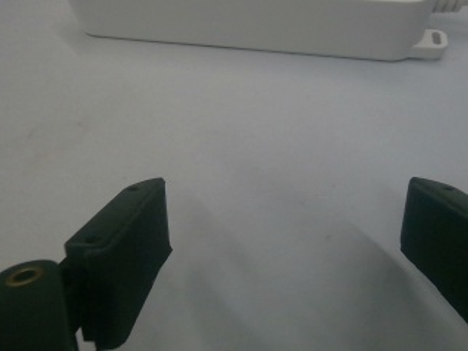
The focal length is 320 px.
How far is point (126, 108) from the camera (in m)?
0.157
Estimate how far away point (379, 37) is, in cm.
15.5
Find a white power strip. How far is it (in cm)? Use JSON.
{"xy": [373, 29], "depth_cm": 15.3}
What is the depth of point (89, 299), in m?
0.060
